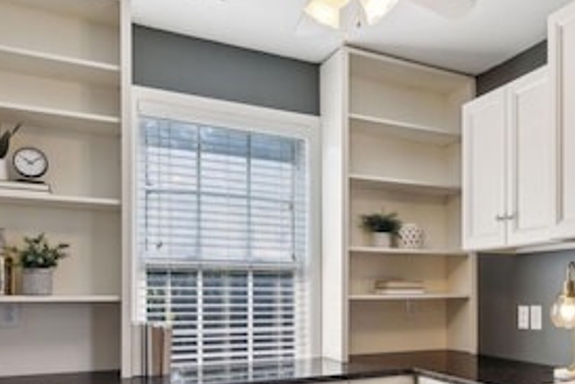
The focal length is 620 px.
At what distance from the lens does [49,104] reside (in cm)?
322

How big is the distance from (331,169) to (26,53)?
4.84ft

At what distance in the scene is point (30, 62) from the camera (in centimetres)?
305

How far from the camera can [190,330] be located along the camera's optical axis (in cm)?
333

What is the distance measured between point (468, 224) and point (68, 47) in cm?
208

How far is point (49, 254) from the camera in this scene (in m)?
2.98

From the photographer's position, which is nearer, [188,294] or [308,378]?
[308,378]

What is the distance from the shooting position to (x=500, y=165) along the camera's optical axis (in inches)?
115

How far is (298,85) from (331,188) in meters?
0.64

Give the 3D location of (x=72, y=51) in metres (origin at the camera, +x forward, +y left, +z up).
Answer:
(3.29, 0.95, 0.62)

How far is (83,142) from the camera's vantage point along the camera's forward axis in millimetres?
3258

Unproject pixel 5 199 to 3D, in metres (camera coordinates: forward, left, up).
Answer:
(2.97, 1.16, -0.06)

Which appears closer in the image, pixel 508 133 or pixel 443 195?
pixel 508 133

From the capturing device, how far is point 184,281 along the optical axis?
3.38m

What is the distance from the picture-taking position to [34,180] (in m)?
3.07

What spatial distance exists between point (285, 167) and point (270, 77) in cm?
50

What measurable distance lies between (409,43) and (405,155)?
2.29ft

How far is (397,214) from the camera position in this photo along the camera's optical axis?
3.69 m

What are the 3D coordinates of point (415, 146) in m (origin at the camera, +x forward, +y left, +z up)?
(3.84, -0.81, 0.28)

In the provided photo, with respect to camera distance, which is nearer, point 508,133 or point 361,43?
point 508,133

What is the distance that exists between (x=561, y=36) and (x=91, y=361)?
2559 millimetres
